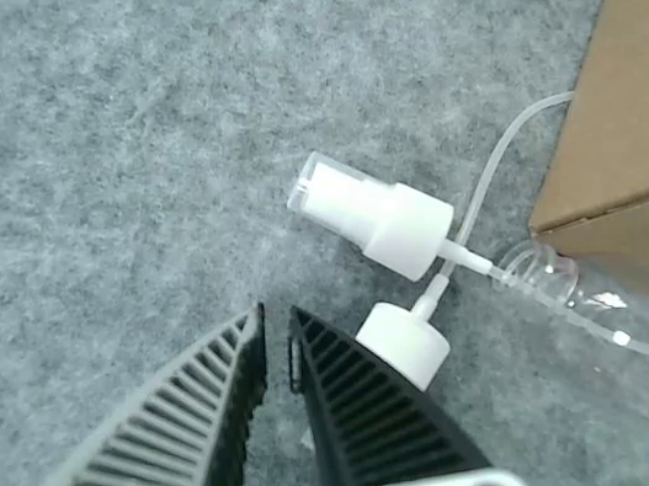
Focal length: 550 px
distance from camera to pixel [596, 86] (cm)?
17.3
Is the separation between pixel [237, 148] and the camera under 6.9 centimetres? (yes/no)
No
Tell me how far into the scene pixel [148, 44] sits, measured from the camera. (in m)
0.157
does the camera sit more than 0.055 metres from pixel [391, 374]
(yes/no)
Yes
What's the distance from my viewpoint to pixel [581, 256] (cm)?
16.4
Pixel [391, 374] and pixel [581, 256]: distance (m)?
0.088
